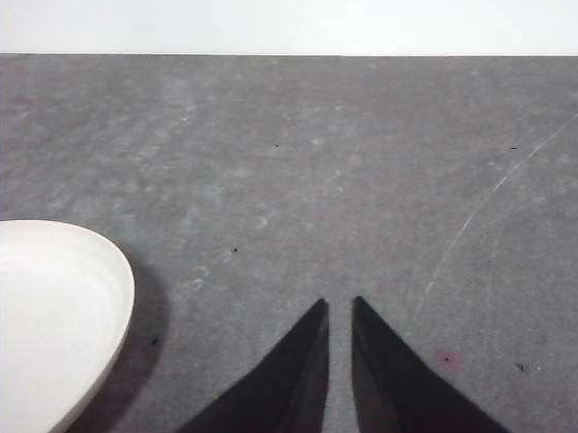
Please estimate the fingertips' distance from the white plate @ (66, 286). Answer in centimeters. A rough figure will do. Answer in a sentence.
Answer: The distance separating the white plate @ (66, 286) from the fingertips is 24 cm.
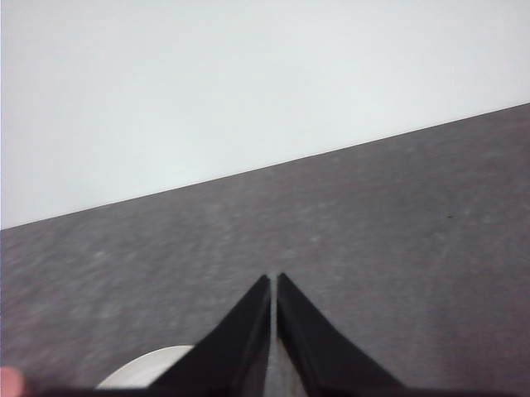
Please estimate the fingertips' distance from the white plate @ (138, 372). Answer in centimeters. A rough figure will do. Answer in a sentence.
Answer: The distance separating the white plate @ (138, 372) from the fingertips is 37 cm.
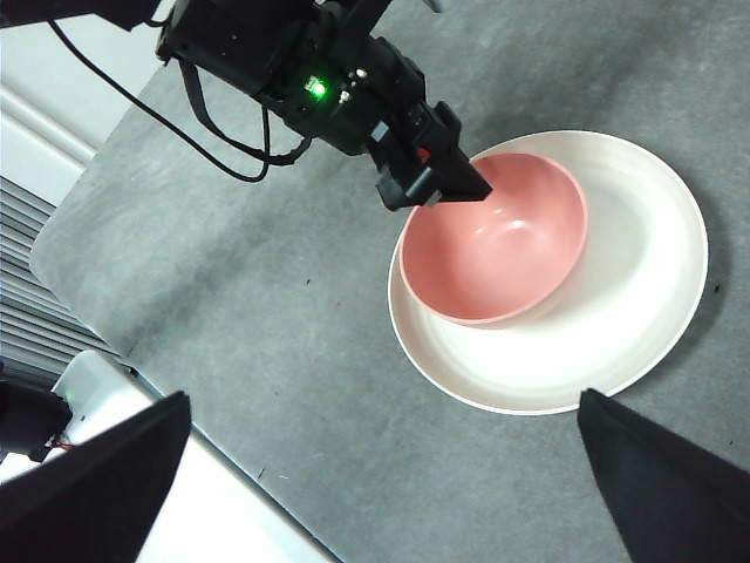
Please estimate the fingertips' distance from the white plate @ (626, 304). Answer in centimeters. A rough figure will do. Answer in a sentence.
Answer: The distance separating the white plate @ (626, 304) from the fingertips is 25 cm.
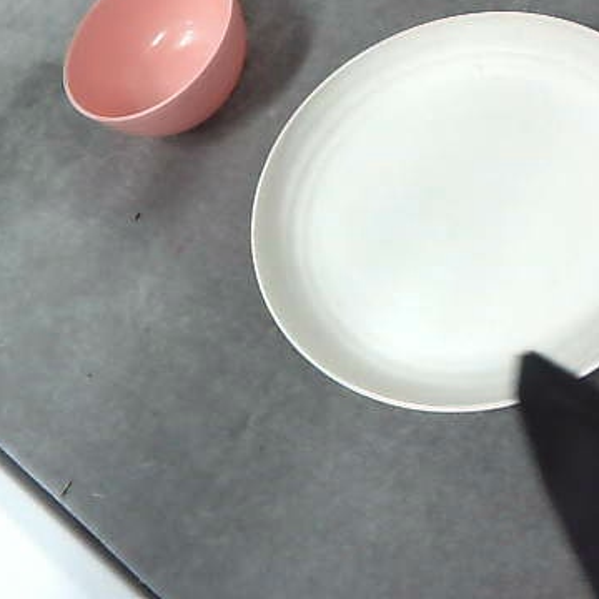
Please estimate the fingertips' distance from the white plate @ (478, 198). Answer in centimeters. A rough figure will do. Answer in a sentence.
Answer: The distance separating the white plate @ (478, 198) from the fingertips is 26 cm.
